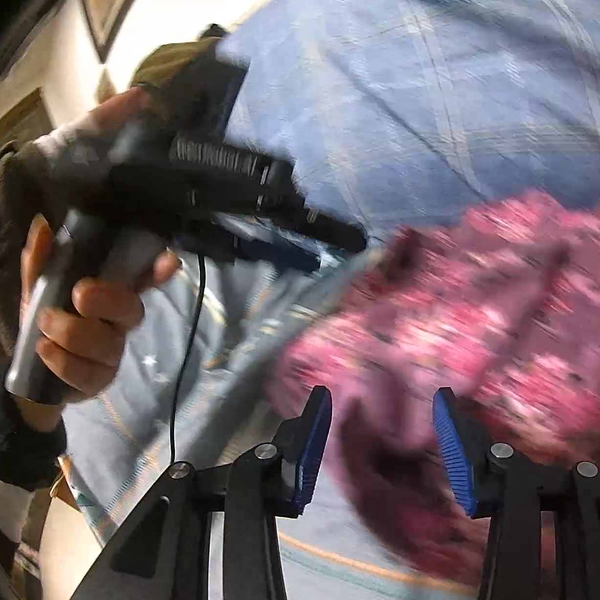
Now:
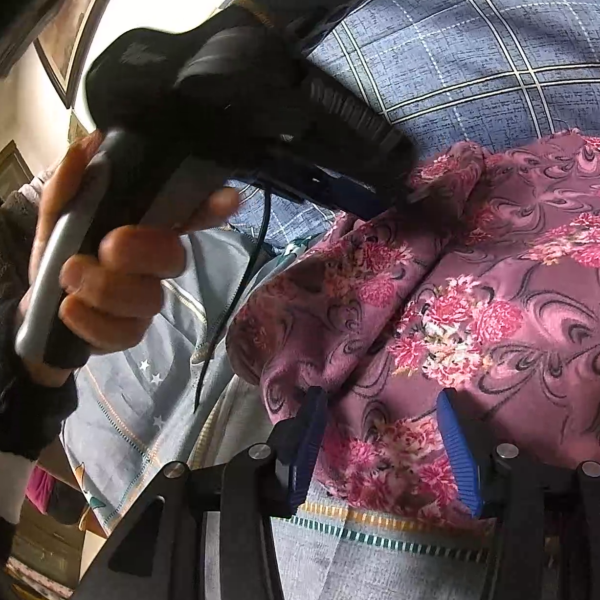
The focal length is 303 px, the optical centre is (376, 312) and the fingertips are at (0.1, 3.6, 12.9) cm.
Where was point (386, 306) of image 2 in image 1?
[470, 375]
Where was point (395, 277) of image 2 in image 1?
[481, 343]
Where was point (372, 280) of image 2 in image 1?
[454, 342]
